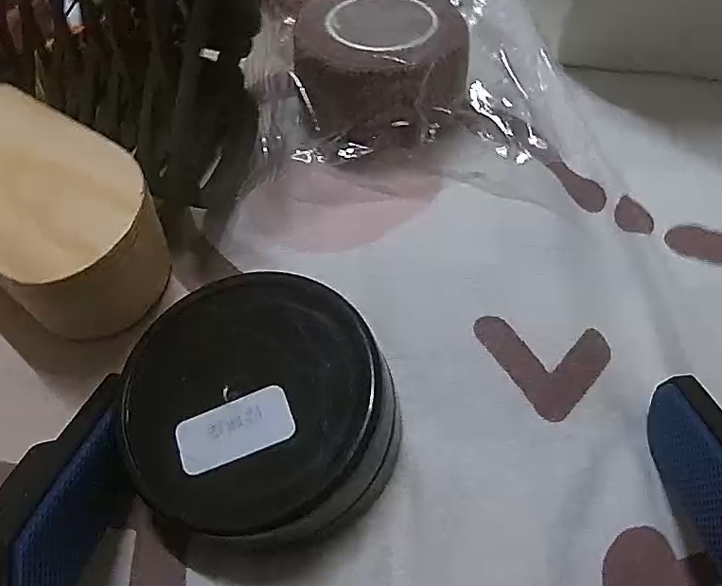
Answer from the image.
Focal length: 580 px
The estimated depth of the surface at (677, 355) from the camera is 0.109 m.
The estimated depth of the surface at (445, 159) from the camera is 0.138 m.
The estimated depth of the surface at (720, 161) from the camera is 0.144 m.
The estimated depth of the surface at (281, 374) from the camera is 0.092 m.
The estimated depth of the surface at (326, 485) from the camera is 0.082 m.
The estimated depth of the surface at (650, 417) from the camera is 0.099 m.
